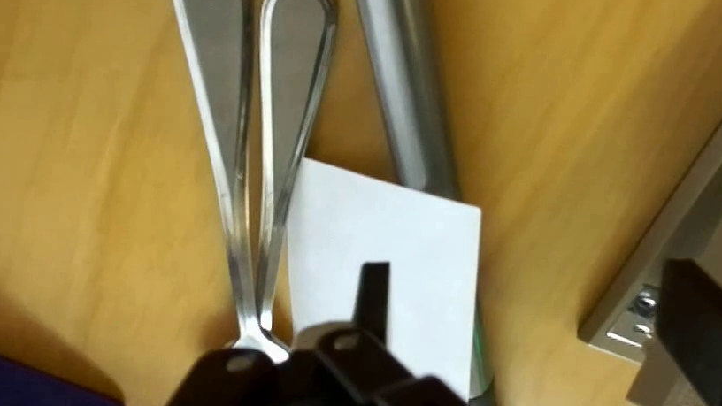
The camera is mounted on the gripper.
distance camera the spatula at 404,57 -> 0.19 meters
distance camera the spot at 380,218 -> 0.21 meters
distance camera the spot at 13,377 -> 0.26 meters
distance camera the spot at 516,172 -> 0.22 meters
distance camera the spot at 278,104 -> 0.21 meters
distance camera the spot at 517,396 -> 0.26 meters
